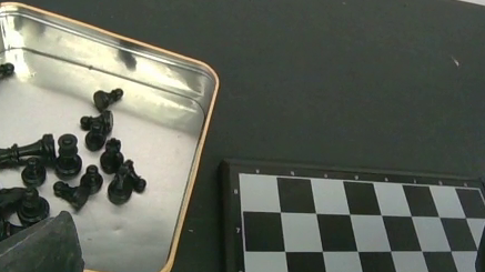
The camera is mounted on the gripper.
> 300 mm forward along the gripper axis — would that still leave it short of the board near (344, 260)?
no
> What two moves in the plane normal to the approach direction would put the TCP in line with the board near (344, 260), in millimeters? Reply in plain English.
49 mm to the right and 194 mm down, then it's aligned.
